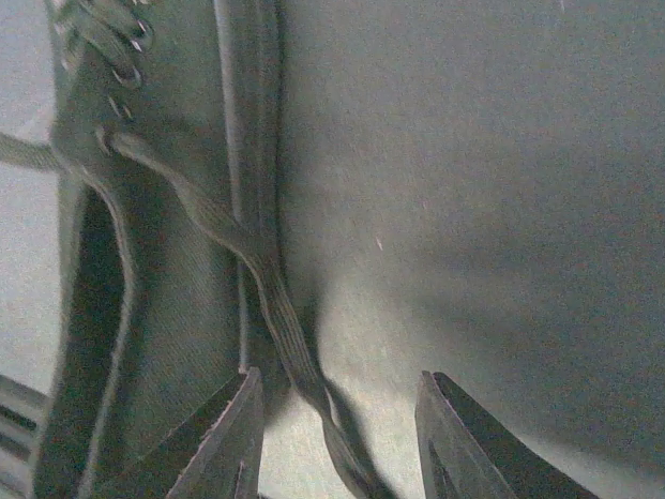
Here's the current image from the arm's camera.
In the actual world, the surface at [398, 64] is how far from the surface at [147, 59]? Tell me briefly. About 8.4 centimeters.
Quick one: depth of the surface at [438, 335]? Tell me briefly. Roughly 13.8 centimeters from the viewpoint.
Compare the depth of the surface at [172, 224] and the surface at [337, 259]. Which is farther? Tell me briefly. Farther: the surface at [337, 259]
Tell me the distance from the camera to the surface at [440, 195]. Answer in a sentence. It's about 13.8 centimeters away.
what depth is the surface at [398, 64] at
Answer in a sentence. The depth is 14.3 centimeters.
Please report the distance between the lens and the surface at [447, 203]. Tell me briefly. Maybe 13.7 centimeters.
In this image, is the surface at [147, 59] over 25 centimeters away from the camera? no
